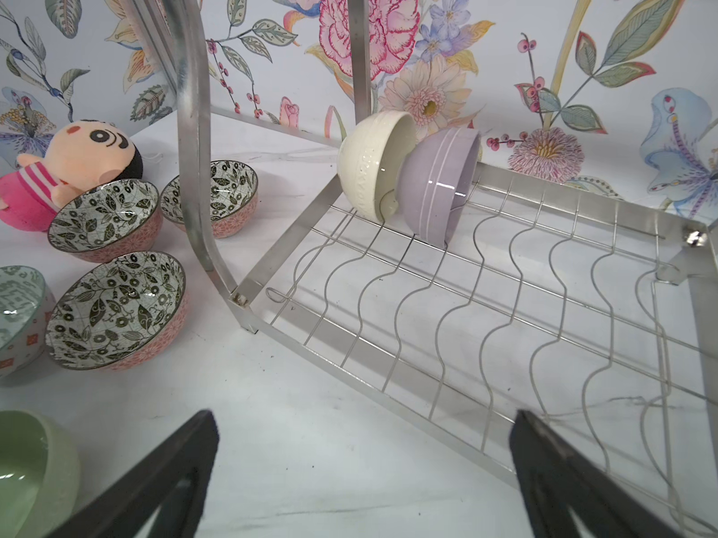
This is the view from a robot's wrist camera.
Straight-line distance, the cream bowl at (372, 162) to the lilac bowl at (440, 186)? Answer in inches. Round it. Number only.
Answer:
3
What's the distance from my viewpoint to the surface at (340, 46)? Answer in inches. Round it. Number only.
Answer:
18
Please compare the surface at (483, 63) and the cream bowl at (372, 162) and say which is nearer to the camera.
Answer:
cream bowl at (372, 162)
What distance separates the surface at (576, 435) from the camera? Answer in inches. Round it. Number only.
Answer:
10
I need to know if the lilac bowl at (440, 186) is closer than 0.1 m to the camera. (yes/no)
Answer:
No
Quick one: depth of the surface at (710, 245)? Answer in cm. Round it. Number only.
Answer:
28
